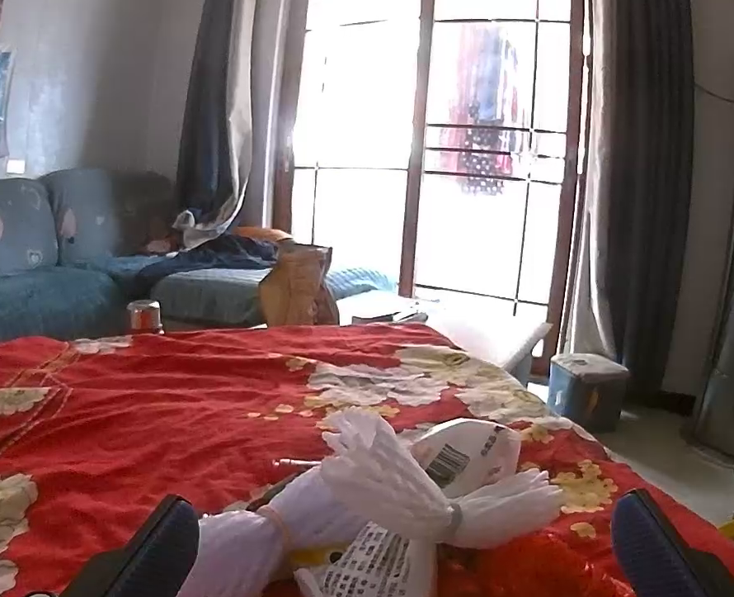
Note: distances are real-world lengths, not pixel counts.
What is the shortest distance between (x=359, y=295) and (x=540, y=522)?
1.841 m

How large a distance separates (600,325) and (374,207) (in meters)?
1.367

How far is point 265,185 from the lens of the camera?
9.322 feet

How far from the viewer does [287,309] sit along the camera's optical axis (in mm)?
1150

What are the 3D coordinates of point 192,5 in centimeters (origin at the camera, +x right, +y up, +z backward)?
(-119.5, 202.0, -290.7)

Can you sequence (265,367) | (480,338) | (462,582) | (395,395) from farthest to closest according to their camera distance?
1. (480,338)
2. (265,367)
3. (395,395)
4. (462,582)

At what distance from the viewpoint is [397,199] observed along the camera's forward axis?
269.1 centimetres

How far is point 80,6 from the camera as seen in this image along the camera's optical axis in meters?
2.476

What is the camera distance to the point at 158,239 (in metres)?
2.841

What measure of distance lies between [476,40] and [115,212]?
2.192m

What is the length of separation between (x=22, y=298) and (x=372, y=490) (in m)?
2.013

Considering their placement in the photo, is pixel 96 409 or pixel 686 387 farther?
pixel 686 387

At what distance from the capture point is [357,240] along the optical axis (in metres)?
2.822

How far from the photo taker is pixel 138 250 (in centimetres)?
275.7

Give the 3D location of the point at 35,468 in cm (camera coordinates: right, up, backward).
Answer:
(-29.2, -13.6, -35.6)

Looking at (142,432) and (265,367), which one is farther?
(265,367)

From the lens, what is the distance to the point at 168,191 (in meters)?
2.996

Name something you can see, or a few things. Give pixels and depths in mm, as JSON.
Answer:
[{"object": "red flowered cloth", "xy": [202, 417], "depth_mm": 476}, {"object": "white printed plastic bag", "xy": [375, 582], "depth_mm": 218}, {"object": "crumpled red wrapper", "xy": [565, 574], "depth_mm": 234}]
